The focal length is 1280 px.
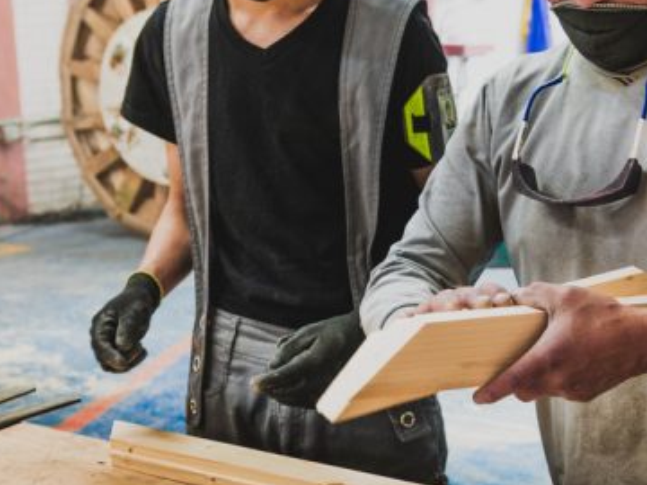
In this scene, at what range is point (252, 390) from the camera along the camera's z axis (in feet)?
7.67

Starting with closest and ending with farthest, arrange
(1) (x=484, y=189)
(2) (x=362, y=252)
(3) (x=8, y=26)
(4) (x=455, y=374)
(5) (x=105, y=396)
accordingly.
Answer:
(4) (x=455, y=374) < (1) (x=484, y=189) < (2) (x=362, y=252) < (5) (x=105, y=396) < (3) (x=8, y=26)

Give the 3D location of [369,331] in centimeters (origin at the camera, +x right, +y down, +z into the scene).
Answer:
(6, 12, 173)

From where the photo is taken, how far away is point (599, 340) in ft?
4.46

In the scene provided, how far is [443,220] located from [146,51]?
0.91 metres

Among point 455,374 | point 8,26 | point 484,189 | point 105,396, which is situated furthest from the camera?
point 8,26

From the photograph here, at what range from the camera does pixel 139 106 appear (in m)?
2.55

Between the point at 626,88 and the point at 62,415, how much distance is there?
412 cm

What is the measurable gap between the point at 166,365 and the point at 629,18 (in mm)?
4656

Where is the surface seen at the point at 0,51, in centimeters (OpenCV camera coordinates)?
(-238, -142, 987)

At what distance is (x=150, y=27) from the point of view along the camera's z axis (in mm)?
2530

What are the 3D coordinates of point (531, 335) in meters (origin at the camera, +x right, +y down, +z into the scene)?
(0.23, 0.10, 1.41)

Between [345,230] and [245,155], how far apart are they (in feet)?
0.76

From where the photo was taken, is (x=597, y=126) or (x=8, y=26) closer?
(x=597, y=126)

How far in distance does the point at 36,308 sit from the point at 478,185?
5.73m

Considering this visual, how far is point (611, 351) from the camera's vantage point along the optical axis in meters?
1.36

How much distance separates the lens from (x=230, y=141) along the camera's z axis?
2354 millimetres

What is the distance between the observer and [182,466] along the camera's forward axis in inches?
79.4

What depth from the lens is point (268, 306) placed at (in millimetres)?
2337

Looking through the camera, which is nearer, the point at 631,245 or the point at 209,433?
the point at 631,245

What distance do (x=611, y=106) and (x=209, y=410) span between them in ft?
3.47

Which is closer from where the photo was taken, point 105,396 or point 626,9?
point 626,9

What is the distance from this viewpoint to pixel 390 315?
1690mm
